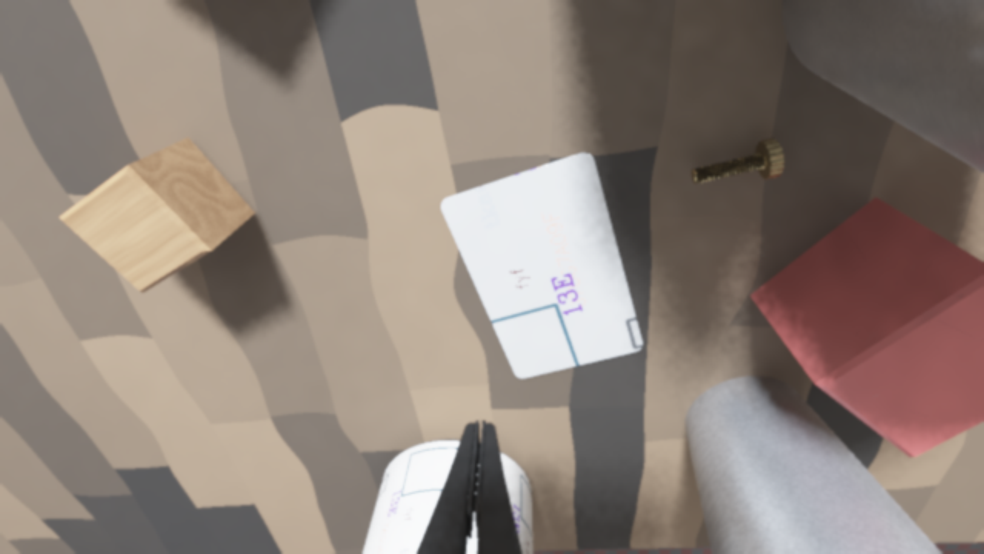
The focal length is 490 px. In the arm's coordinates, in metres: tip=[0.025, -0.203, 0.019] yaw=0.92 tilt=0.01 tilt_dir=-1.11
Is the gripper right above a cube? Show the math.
Cube: pixel (887, 325)
Where the gripper would land: (494, 276)
Gap right in the image ≈ 0.110 m
Gap up in the image ≈ 0.013 m, after correcting for the viewing angle (in raw pixels, the point is below the landing spot)
Image right, in the arm's axes = (cos(yaw), sin(yaw)) = (cos(0.92), sin(0.92)) = (0.606, 0.796)
Image up, in the arm's axes = (-sin(yaw), cos(yaw)) = (-0.796, 0.606)
Move = gap right * image right + gap up * image up = 0.110 * (0.606, 0.796) + 0.013 * (-0.796, 0.606) = (0.056, 0.095) m
New position = tip + move = (0.025, -0.203) + (0.056, 0.095) = (0.081, -0.108) m
Length of the move = sqrt(0.056^2 + 0.095^2) = 0.110 m
Lined up (within 0.02 m)? 0.110 >= 0.02, so no
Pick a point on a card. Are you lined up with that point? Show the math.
Card: pixel (546, 266)
Where the gripper would land: (494, 276)
Gap right in the image ≈ 0.019 m
Gap up in the image ≈ 0.005 m
Image right, in the arm's axes = (cos(yaw), sin(yaw)) = (cos(0.92), sin(0.92)) = (0.606, 0.796)
Image up, in the arm's axes = (-sin(yaw), cos(yaw)) = (-0.796, 0.606)
Move = gap right * image right + gap up * image up = 0.019 * (0.606, 0.796) + 0.005 * (-0.796, 0.606) = (0.008, 0.018) m
New position = tip + move = (0.025, -0.203) + (0.008, 0.018) = (0.033, -0.185) m
Length of the move = sqrt(0.008^2 + 0.018^2) = 0.01970 m
Lined up (within 0.02 m)? 0.01970 < 0.02, so yes
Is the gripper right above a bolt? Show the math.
Bolt: pixel (760, 159)
Where the gripper would land: (494, 276)
Gap right in the image ≈ 0.082 m
Gap up in the image ≈ 0.047 m
Image right, in the arm's axes = (cos(yaw), sin(yaw)) = (cos(0.92), sin(0.92)) = (0.606, 0.796)
Image up, in the arm's axes = (-sin(yaw), cos(yaw)) = (-0.796, 0.606)
Move = gap right * image right + gap up * image up = 0.082 * (0.606, 0.796) + 0.047 * (-0.796, 0.606) = (0.012, 0.094) m
New position = tip + move = (0.025, -0.203) + (0.012, 0.094) = (0.037, -0.109) m
Length of the move = sqrt(0.012^2 + 0.094^2) = 0.095 m
Lined up (within 0.02 m)? 0.095 >= 0.02, so no
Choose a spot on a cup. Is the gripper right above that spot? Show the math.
Cup: pixel (786, 479)
Where the gripper would land: (494, 276)
Gap right in the image ≈ 0.096 m
Gap up in the image ≈ -0.044 m
Image right, in the arm's axes = (cos(yaw), sin(yaw)) = (cos(0.92), sin(0.92)) = (0.606, 0.796)
Image up, in the arm's axes = (-sin(yaw), cos(yaw)) = (-0.796, 0.606)
Move = gap right * image right + gap up * image up = 0.096 * (0.606, 0.796) + (-0.044) * (-0.796, 0.606) = (0.093, 0.050) m
New position = tip + move = (0.025, -0.203) + (0.093, 0.050) = (0.118, -0.153) m
Length of the move = sqrt(0.093^2 + 0.050^2) = 0.106 m
Lined up (within 0.02 m)? 0.106 >= 0.02, so no
